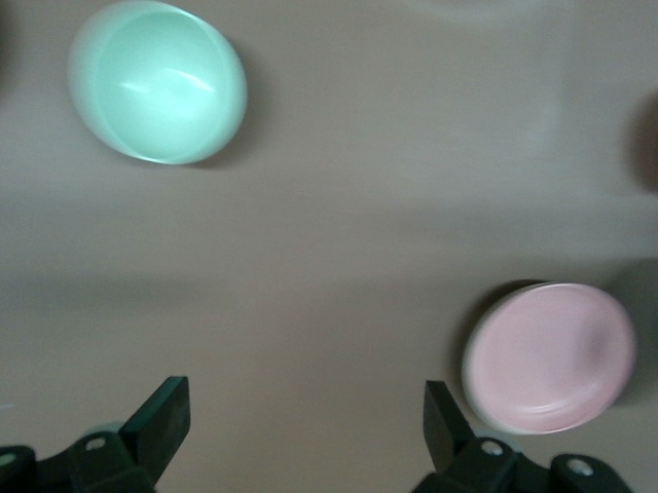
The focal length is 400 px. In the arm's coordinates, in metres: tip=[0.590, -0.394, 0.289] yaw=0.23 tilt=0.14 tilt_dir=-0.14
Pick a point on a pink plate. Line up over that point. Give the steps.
Pink plate: at (549, 359)
Going straight down, the gripper lands at: (289, 271)
Error right in the image: about 0.319 m
Error up in the image: about -0.124 m
Image right, in the arm's axes = (cos(yaw), sin(yaw)) = (cos(0.23), sin(0.23)) = (0.974, 0.228)
Image up, in the arm's axes = (-sin(yaw), cos(yaw)) = (-0.228, 0.974)
Move = error right * image right + error up * image up = 0.319 * (0.974, 0.228) + (-0.124) * (-0.228, 0.974) = (0.339, -0.048) m
Goal = tip + move = (0.590, -0.394) + (0.339, -0.048) = (0.929, -0.442) m
Distance to move = sqrt(0.339^2 + (-0.048)^2) = 0.342 m
Lined up before the move (within 0.02 m)? 0.342 >= 0.02, so no
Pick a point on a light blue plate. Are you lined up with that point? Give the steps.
Light blue plate: at (158, 86)
Going straight down, the gripper lands at: (289, 271)
Error right in the image: about -0.122 m
Error up in the image: about 0.194 m
Image right, in the arm's axes = (cos(yaw), sin(yaw)) = (cos(0.23), sin(0.23)) = (0.974, 0.228)
Image up, in the arm's axes = (-sin(yaw), cos(yaw)) = (-0.228, 0.974)
Move = error right * image right + error up * image up = -0.122 * (0.974, 0.228) + 0.194 * (-0.228, 0.974) = (-0.163, 0.161) m
Goal = tip + move = (0.590, -0.394) + (-0.163, 0.161) = (0.427, -0.233) m
Distance to move = sqrt((-0.163)^2 + 0.161^2) = 0.229 m
Lined up (within 0.02 m)? 0.229 >= 0.02, so no
